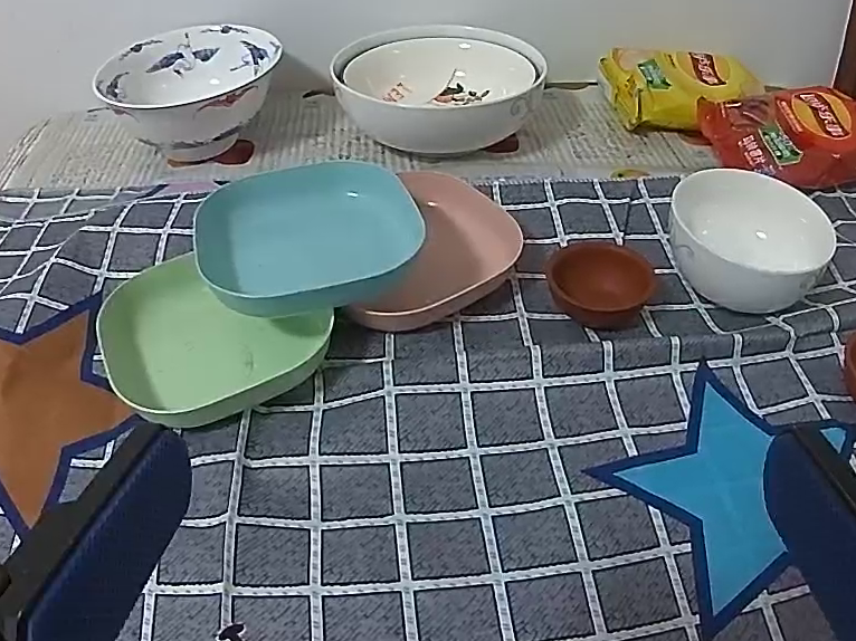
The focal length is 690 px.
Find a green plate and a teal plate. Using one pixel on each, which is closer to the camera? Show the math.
Green plate: at (189, 363), depth ≈ 39.5 cm
Teal plate: at (313, 237), depth ≈ 45.0 cm
Compare the depths: 39.5 < 45.0
Closer to the camera: green plate
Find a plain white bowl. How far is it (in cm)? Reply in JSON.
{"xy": [729, 261], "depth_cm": 41.1}
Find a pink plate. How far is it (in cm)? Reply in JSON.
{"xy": [475, 237], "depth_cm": 49.7}
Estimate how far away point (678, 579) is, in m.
0.298
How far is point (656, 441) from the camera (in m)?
0.368
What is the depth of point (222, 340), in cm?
41.3
